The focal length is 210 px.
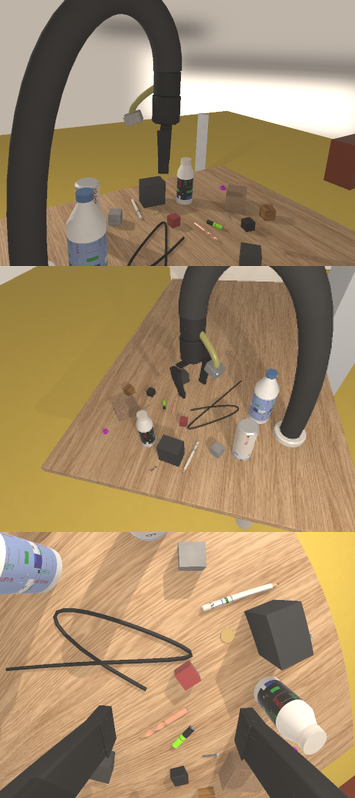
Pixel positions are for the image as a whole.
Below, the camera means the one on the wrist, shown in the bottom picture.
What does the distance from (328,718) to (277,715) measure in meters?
0.203

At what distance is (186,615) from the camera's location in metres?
0.257

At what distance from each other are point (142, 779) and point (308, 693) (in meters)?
0.332

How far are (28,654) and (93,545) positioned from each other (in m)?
0.190

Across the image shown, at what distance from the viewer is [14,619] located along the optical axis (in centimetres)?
24.6

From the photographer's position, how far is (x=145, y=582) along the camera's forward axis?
0.243 m

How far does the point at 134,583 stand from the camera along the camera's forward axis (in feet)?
0.797

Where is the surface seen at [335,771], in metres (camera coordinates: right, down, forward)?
(1.780, 1.163, 1.639)

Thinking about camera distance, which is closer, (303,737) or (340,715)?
(303,737)

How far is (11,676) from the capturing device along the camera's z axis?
0.898ft

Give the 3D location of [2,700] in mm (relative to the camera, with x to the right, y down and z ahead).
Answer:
(-324, 61, 287)

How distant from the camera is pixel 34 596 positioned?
0.785ft

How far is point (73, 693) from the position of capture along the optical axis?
0.936ft

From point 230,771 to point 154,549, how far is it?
340 millimetres

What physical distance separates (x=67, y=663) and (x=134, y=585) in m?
0.142

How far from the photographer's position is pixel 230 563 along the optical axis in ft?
0.780

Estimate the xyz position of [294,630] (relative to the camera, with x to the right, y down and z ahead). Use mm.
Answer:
(124, -38, 196)

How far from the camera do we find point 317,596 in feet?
0.819

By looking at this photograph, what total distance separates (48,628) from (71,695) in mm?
108
